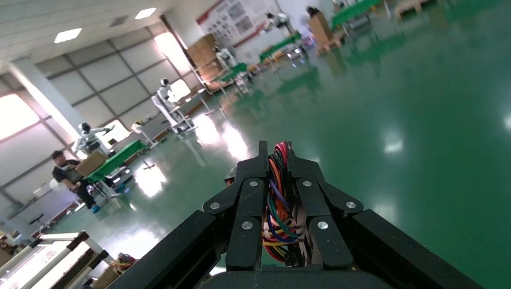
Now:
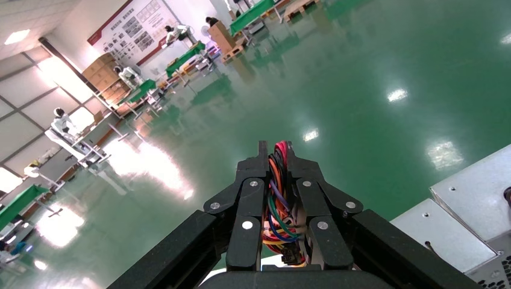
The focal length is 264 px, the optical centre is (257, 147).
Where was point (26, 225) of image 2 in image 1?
[127, 171]
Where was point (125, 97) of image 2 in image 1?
[218, 76]
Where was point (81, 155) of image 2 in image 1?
[174, 121]
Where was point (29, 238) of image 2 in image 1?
[128, 183]
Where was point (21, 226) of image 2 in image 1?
[124, 171]
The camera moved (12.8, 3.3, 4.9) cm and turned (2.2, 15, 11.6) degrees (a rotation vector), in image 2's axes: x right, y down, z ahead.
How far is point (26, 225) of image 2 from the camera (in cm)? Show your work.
Same point in image 1: (127, 171)
Lens distortion: small
With the camera's turn undone = (127, 171) rotated by (-2.2, -15, -11.6) degrees = (36, 225)
Disparity in x = 36 - 26 = 10 px
Pixels from centre = 36 - 257 = -221 px
Depth = (focal length * move right - pixels from centre * move ahead) / disparity = (264 * 12.8 - (-221) * 4.9) / 10 = (3379.2 - (-1082.9)) / 10 = 4462.1 / 10 = 446.2 cm
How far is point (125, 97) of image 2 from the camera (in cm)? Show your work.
Same point in image 1: (218, 76)
Lens distortion: small
With the camera's turn undone = (218, 76) rotated by (-2.2, -15, -11.6) degrees = (130, 99)
Disparity in x = 130 - 125 = 5 px, too small to triangulate
Estimated depth ~ 723.2 cm
